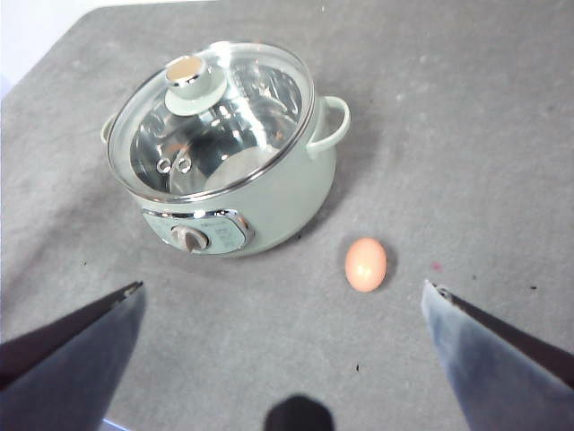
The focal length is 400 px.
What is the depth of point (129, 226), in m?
0.569
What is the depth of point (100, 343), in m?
0.100
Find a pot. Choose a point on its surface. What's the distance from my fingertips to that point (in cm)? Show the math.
Where the fingertips would meet: pixel (293, 292), depth ≈ 13.4 cm
Pot: pixel (269, 206), depth ≈ 41.1 cm
Forward = object depth - fingertip depth = 41.1 - 13.4 = 27.7 cm
Right of the fingertips ≈ -2.5 cm
Down from the fingertips ≈ -3.3 cm
Total distance = √(forward² + right² + down²) = √(27.7² + (-2.5)² + (-3.3)²) = 28.0 cm
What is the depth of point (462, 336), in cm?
11.1
